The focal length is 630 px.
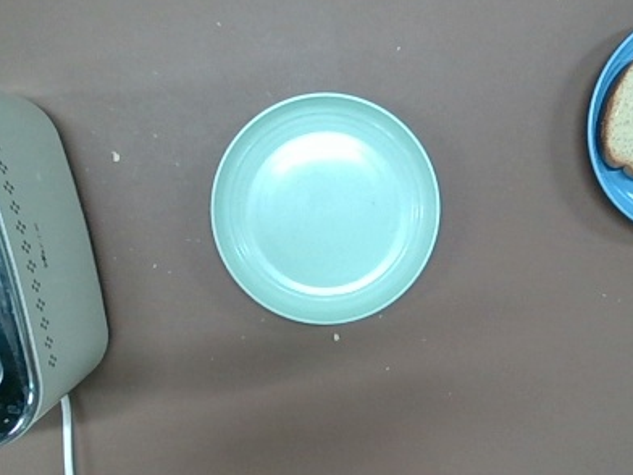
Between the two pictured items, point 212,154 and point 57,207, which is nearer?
point 57,207

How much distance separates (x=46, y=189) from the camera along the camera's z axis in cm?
47.6

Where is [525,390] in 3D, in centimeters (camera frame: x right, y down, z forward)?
(20.4, 14.9, 59.4)

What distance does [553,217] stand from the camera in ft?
1.911

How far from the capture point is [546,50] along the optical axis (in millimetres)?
571

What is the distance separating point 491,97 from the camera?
572 millimetres

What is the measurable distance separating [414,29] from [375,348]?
0.288 metres

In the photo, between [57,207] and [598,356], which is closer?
[57,207]

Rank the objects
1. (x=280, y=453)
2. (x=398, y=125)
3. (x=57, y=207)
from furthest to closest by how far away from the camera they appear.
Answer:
(x=280, y=453), (x=398, y=125), (x=57, y=207)

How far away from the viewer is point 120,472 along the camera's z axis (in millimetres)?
584

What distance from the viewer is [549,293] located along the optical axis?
0.588 meters

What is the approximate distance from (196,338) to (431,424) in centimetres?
24.1

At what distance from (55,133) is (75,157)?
3.2 cm

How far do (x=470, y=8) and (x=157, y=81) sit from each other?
28.1 cm

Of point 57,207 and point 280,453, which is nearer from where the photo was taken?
point 57,207

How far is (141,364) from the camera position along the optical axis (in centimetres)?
57.7

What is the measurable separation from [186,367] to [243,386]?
0.183 feet

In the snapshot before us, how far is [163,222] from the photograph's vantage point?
56.9cm

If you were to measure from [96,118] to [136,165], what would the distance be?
0.052 metres

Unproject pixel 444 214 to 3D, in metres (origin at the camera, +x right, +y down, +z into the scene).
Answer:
(0.118, -0.021, 0.579)

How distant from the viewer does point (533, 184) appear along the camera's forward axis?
0.579 metres

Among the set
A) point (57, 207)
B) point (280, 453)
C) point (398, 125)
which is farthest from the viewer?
point (280, 453)

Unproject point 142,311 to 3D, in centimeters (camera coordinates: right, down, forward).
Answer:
(-15.9, 6.8, 57.4)
